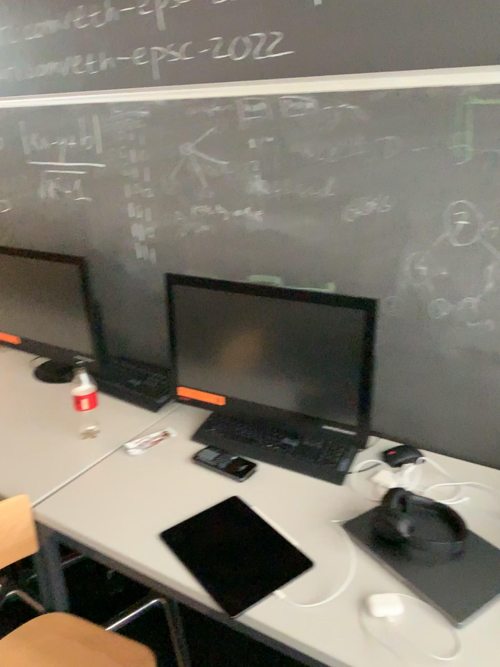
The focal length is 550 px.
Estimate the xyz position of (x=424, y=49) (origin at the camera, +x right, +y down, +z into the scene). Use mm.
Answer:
(417, -657, 1315)

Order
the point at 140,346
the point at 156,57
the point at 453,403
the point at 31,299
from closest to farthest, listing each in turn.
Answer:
the point at 453,403 < the point at 156,57 < the point at 31,299 < the point at 140,346

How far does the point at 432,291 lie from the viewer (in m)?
1.37

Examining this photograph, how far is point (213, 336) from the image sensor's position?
1.49m

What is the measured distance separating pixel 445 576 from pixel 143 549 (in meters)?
0.61

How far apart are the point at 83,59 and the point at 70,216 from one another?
1.72ft

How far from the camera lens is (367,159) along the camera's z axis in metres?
1.35

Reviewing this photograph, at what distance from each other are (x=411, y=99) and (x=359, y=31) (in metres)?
0.27

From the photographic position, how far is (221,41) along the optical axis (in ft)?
5.22

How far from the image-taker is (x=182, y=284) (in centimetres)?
155

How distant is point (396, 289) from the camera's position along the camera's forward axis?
1422 millimetres

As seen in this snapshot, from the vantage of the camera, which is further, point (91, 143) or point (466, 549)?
point (91, 143)

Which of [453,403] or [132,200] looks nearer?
[453,403]

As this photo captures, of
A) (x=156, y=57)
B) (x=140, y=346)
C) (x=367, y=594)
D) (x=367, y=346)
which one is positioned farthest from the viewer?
(x=140, y=346)

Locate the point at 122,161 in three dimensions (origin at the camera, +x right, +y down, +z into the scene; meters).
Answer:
(-0.40, -0.53, 1.77)

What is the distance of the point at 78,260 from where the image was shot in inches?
70.9

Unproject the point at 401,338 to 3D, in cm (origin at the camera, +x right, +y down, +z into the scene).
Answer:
(40, 3, 146)

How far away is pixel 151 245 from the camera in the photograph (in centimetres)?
182

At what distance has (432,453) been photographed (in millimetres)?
1493

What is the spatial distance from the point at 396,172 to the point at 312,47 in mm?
427

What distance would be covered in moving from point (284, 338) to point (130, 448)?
0.53 meters

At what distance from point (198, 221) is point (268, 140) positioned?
1.13ft

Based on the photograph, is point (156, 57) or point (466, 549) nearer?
point (466, 549)
